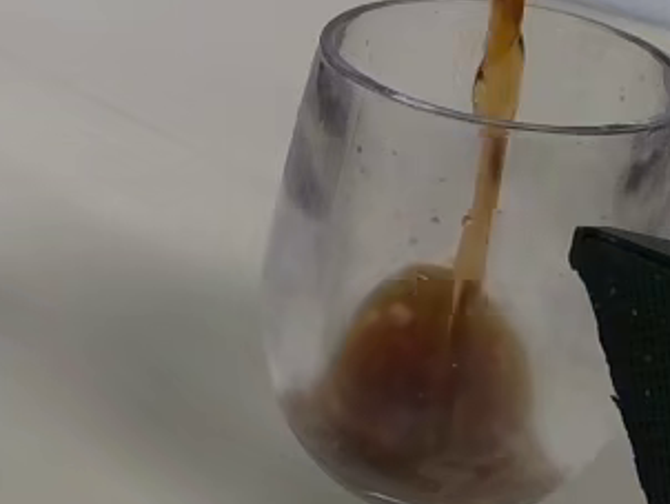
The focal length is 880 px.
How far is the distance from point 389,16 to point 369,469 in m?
0.085

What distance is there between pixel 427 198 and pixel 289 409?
0.196 ft

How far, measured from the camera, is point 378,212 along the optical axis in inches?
6.03

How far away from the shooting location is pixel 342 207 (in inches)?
6.20

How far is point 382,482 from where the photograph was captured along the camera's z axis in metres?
0.174

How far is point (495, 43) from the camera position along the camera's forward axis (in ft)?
0.536

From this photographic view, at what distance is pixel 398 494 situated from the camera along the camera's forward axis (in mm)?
174

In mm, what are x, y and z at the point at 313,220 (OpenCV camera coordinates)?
(-4, -6, 164)

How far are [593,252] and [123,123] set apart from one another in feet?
1.349

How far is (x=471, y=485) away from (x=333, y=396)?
0.029 m

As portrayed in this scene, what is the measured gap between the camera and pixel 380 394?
0.167 metres

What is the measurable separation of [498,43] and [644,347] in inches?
3.22

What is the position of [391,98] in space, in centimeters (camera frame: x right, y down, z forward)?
(0.9, -2.4, 14.1)

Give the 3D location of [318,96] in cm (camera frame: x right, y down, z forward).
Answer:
(-0.3, -2.7, 15.4)

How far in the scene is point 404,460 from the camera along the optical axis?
16.9 centimetres

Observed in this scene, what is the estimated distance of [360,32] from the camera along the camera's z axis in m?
0.163

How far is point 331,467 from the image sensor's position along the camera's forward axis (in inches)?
7.12
